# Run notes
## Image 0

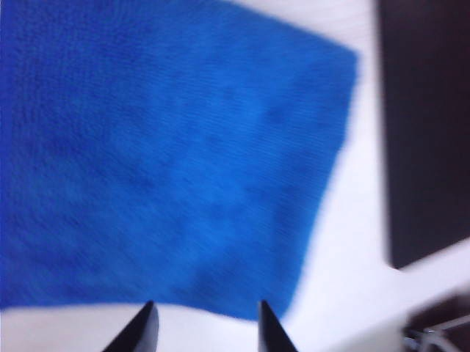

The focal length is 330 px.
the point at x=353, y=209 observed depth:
223 mm.
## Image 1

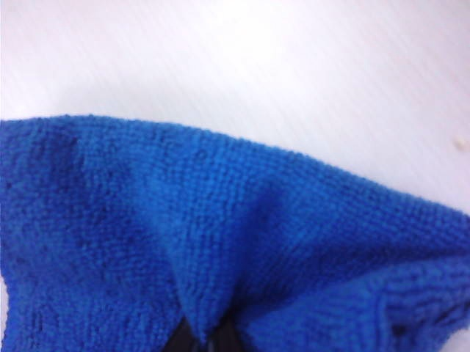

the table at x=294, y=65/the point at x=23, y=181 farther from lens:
The table at x=294, y=65.
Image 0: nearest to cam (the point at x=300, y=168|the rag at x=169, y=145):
The rag at x=169, y=145.
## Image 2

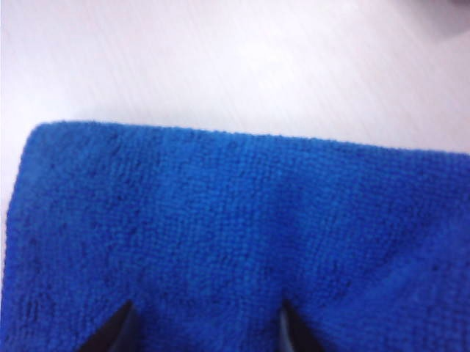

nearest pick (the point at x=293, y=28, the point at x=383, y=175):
The point at x=383, y=175.
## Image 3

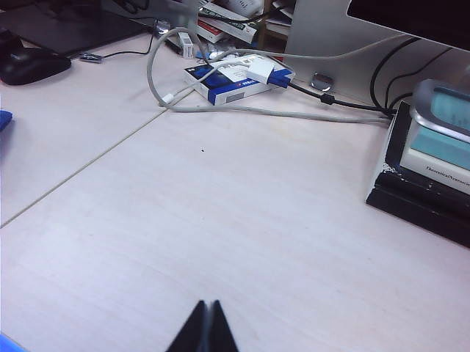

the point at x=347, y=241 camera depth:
383 mm.
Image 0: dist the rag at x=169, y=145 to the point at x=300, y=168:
75 mm.
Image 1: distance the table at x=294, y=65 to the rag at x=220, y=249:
65 mm.
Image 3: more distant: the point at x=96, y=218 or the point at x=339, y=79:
The point at x=339, y=79.
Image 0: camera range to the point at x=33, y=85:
138 mm.
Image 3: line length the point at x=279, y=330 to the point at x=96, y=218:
217 mm.
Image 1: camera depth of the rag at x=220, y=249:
86 mm.
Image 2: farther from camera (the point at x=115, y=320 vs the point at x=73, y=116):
The point at x=73, y=116.
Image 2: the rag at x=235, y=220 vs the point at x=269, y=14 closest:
The rag at x=235, y=220.
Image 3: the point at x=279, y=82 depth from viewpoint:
595 mm.
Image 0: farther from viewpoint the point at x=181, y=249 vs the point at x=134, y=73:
The point at x=181, y=249.
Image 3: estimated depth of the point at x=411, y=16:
389 mm.
